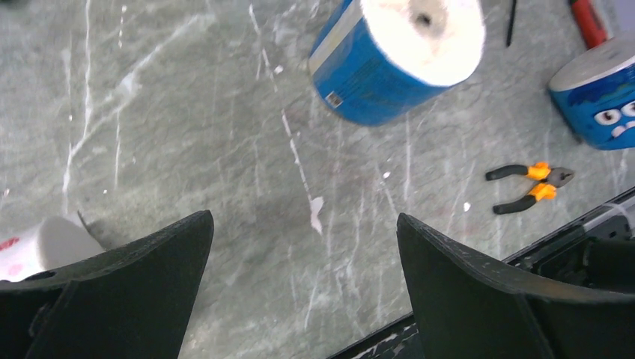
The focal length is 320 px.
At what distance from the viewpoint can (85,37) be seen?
0.239 metres

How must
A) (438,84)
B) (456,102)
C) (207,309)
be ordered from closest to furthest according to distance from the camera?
(438,84) < (207,309) < (456,102)

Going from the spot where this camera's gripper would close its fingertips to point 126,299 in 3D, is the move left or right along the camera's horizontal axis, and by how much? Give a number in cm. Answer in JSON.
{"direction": "left", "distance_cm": 4.2}

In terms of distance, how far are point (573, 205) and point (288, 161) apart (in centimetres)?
39.2

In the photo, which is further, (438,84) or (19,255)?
(438,84)

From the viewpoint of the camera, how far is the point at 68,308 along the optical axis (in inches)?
2.45

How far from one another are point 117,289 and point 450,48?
24.3 centimetres

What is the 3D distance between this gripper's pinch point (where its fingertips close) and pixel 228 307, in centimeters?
14.6

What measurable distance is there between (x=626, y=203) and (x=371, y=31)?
0.499m

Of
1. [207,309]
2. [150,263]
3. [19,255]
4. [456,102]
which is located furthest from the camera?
[456,102]

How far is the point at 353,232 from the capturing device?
0.300 metres

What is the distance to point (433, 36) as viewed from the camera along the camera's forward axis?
0.226 m

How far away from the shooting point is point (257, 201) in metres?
0.271

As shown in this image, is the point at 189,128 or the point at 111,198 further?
the point at 189,128

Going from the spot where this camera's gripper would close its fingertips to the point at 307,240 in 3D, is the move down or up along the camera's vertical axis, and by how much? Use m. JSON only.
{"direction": "down", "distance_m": 0.034}

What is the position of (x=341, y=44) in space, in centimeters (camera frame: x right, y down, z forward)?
(1.9, -10.2, 24.1)

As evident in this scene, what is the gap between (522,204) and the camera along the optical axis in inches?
14.65

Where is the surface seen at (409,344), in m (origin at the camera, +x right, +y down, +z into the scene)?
(0.089, 0.155, 0.306)

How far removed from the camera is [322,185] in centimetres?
29.4

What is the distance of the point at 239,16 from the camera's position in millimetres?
285

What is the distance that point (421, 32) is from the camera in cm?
22.3

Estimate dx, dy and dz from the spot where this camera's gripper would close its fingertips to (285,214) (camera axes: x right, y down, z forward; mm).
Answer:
(-21, 11, 129)

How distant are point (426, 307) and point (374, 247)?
0.197 m

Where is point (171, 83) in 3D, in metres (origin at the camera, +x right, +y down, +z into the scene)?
(-0.116, -0.079, 0.257)

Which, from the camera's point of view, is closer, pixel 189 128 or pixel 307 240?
pixel 189 128

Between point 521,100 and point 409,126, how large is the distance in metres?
0.184

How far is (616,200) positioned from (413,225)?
514 millimetres
